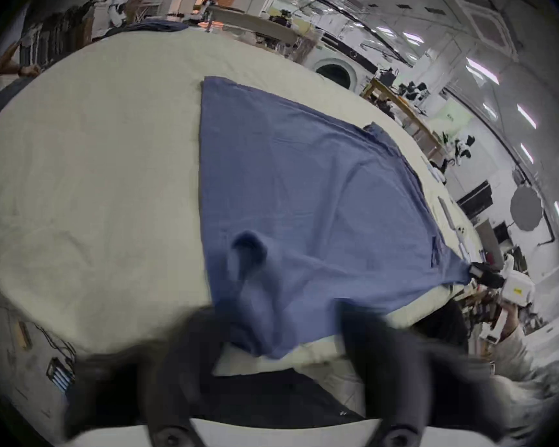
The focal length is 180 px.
For this image, determine the depth of point 296,346. No need to be exact.
=> around 6 inches
Compute the depth of point 186,114 in camera coordinates. No need to be exact.
=> around 8 inches
Which is the more distant of point 148,237 and point 142,101?
=> point 142,101
